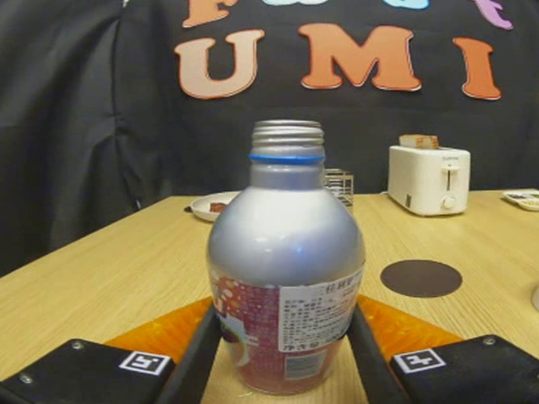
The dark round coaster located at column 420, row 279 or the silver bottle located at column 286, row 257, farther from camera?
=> the dark round coaster
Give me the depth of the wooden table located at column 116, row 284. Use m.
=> 0.314 m
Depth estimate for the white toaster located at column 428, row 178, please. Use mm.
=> 524 mm
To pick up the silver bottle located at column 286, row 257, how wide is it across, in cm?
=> 6.1 cm
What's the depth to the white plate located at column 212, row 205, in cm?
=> 65.4 cm
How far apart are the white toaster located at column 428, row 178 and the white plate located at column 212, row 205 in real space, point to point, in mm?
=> 469 mm
